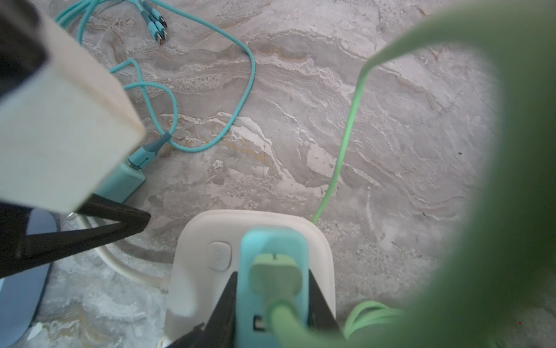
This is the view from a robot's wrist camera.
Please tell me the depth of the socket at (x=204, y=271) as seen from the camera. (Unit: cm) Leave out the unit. 11.8
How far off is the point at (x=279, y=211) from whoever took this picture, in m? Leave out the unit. 0.154
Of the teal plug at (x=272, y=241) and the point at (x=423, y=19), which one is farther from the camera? point at (x=423, y=19)
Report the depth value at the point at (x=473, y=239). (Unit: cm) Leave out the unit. 13.7
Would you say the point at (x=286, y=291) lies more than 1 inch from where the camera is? Yes.
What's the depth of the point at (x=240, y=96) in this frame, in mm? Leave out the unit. 183
